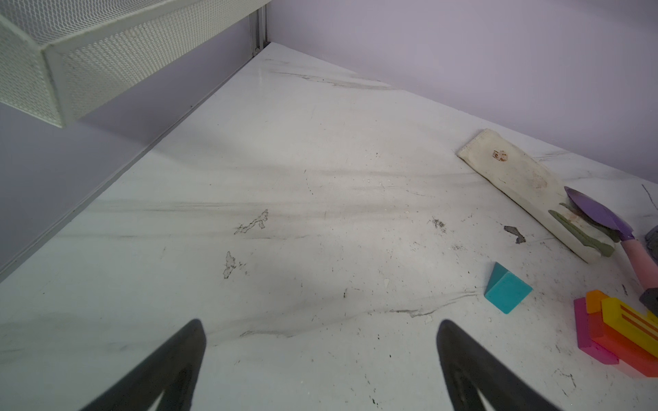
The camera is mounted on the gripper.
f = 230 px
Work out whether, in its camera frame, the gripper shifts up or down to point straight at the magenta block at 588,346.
down
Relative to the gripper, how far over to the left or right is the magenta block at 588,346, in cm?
right 29.8
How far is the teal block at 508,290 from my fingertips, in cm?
28.5
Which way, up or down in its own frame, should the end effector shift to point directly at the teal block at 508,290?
down
